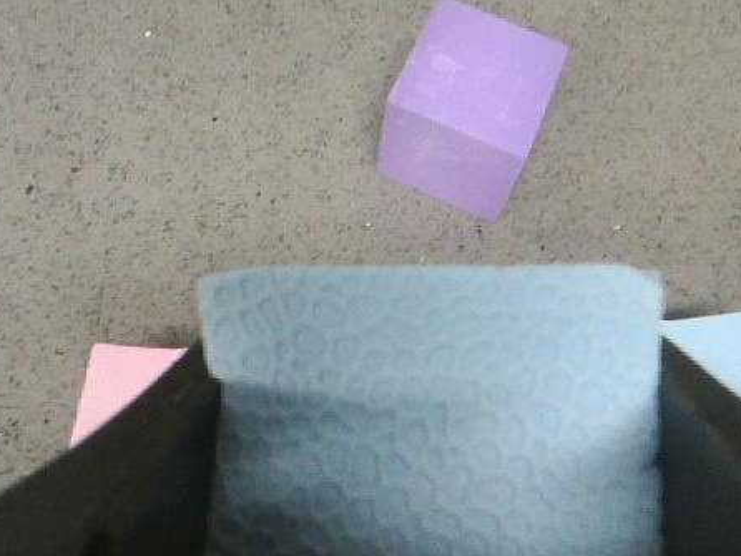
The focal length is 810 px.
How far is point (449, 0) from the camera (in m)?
0.339
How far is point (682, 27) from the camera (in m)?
0.432
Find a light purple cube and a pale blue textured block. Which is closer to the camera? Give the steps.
Light purple cube: pixel (474, 87), depth ≈ 32.2 cm
Pale blue textured block: pixel (437, 432), depth ≈ 9.7 cm
Compare the depths: 9.7 < 32.2
Closer to the camera: pale blue textured block
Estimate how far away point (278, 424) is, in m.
0.098
